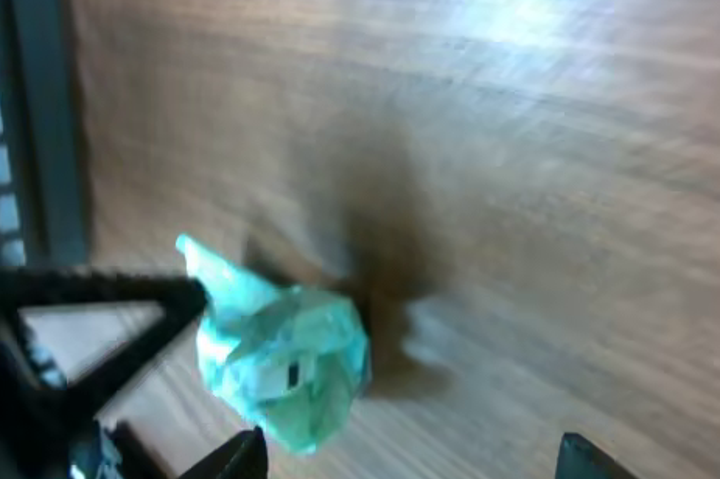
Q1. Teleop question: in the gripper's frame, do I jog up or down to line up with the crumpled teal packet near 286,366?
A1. down

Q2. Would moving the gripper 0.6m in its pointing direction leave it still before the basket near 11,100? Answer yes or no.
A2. no

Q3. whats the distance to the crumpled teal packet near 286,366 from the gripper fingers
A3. ~10.9cm

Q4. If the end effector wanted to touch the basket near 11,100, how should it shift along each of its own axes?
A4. left: 27.6cm, up: 3.5cm, forward: 28.6cm

